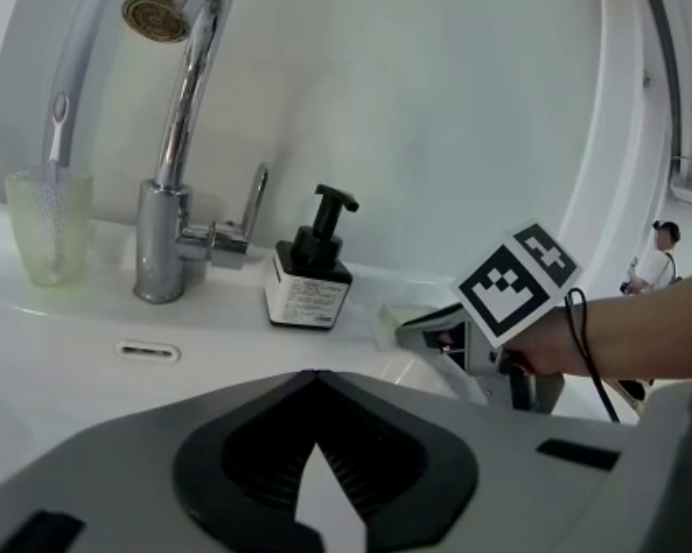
Q1. The chrome faucet at [190, 78] or pixel [157, 193], farther from camera?
A1. pixel [157, 193]

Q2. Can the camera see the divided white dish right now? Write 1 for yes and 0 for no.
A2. 0

